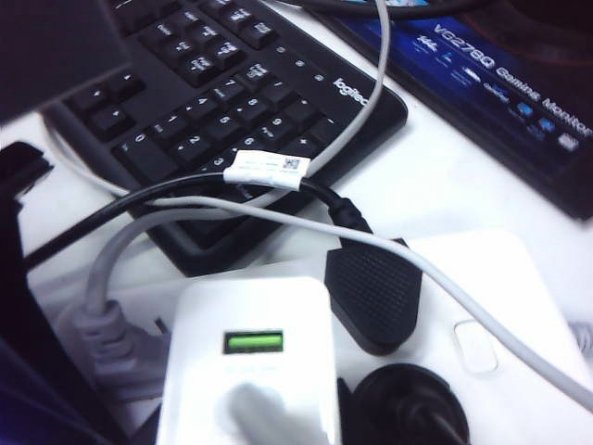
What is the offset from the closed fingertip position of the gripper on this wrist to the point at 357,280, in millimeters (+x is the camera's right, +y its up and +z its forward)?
(28, 17, 49)

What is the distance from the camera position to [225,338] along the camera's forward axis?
0.083 meters

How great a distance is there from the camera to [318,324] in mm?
84

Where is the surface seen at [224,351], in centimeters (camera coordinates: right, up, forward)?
(-1.5, -2.5, 8.1)

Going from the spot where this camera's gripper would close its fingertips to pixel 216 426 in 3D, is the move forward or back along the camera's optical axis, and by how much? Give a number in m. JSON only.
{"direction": "back", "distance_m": 0.021}

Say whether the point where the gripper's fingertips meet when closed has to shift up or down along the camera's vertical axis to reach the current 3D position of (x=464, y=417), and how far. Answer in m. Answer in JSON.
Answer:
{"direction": "down", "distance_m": 0.022}

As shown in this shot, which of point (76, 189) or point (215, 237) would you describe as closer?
point (215, 237)

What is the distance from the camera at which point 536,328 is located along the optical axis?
15.3 centimetres

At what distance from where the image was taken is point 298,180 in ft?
0.590

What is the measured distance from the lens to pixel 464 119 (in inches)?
9.38

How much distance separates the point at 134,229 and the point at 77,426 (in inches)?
2.53

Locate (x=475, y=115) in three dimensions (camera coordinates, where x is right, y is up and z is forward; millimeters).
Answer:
(98, 59, 238)

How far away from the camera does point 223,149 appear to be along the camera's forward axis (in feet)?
0.694

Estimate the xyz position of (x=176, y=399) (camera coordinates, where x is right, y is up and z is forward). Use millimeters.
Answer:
(-23, -33, 78)

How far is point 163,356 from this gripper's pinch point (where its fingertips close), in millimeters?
59

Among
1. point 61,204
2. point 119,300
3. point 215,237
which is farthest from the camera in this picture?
point 61,204

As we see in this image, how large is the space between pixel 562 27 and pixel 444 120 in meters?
0.109

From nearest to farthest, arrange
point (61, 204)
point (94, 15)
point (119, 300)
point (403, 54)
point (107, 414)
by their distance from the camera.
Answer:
point (94, 15) → point (107, 414) → point (119, 300) → point (61, 204) → point (403, 54)

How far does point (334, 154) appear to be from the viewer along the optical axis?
20.9cm

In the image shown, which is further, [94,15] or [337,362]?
[337,362]

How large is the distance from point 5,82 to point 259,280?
0.055 meters

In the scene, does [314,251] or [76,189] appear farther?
[76,189]

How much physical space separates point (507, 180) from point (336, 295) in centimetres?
13.5

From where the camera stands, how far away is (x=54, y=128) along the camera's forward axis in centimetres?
24.5

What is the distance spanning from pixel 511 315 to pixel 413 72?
16.0 cm

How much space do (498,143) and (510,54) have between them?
0.241 ft

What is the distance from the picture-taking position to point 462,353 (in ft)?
0.485
